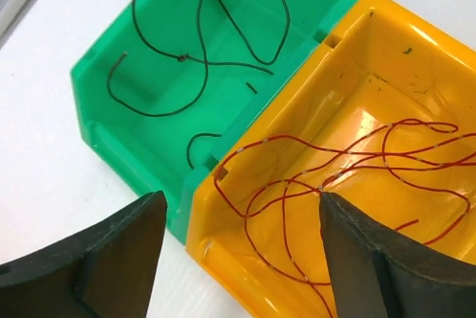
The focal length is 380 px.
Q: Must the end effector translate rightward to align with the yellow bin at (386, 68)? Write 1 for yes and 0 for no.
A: 1
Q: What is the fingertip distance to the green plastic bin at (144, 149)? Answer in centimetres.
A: 14 centimeters
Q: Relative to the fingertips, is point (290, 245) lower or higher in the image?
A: lower
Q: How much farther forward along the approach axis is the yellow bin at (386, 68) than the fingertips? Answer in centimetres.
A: 10 centimeters
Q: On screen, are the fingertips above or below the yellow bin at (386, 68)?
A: below
